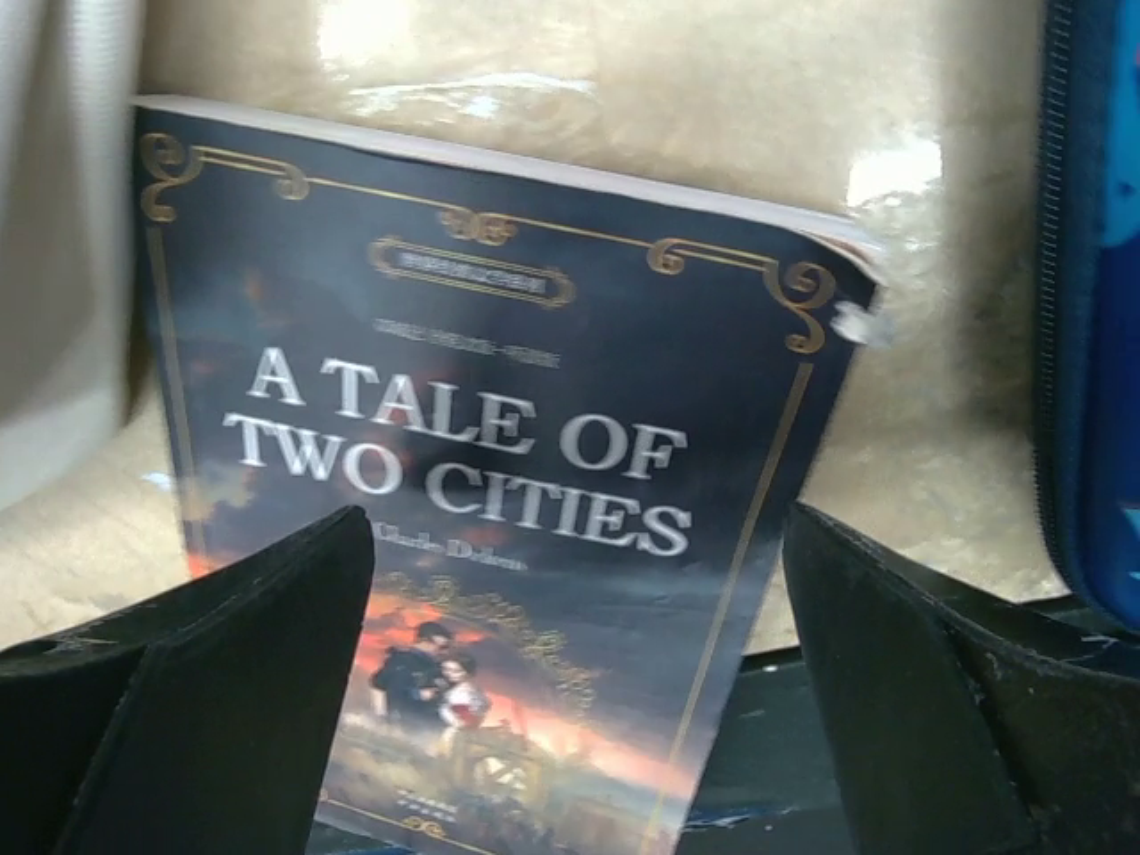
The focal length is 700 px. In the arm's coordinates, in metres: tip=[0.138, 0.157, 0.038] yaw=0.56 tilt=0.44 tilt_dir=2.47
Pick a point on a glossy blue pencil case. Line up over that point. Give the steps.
Glossy blue pencil case: pixel (1087, 390)
Where the gripper would land: (584, 499)
Offset right in the picture ~ 0.090 m
Offset up in the picture ~ 0.036 m
Picture right, in the arm's axes = (cos(yaw), sin(yaw)) = (cos(0.56), sin(0.56)) = (0.847, 0.531)
Picture up, in the arm's axes = (-sin(yaw), cos(yaw)) = (-0.531, 0.847)
Move = offset right * picture right + offset up * picture up = 0.090 * (0.847, 0.531) + 0.036 * (-0.531, 0.847) = (0.057, 0.078) m
New position = tip + move = (0.138, 0.157) + (0.057, 0.078) = (0.195, 0.235) m
Distance to move = sqrt(0.057**2 + 0.078**2) = 0.097 m
Lined up before moving (within 0.02 m)? 0.097 >= 0.02, so no
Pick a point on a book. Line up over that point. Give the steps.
Book: pixel (563, 373)
Where the gripper would land: (584, 499)
Offset right in the picture ~ -0.004 m
Offset up in the picture ~ 0.030 m
Picture right, in the arm's axes = (cos(yaw), sin(yaw)) = (cos(0.56), sin(0.56)) = (0.847, 0.531)
Picture up, in the arm's axes = (-sin(yaw), cos(yaw)) = (-0.531, 0.847)
Move = offset right * picture right + offset up * picture up = -0.004 * (0.847, 0.531) + 0.030 * (-0.531, 0.847) = (-0.019, 0.023) m
New position = tip + move = (0.138, 0.157) + (-0.019, 0.023) = (0.119, 0.180) m
Distance to move = sqrt((-0.019)**2 + 0.023**2) = 0.030 m
Lined up before moving (within 0.02 m)? 0.030 >= 0.02, so no
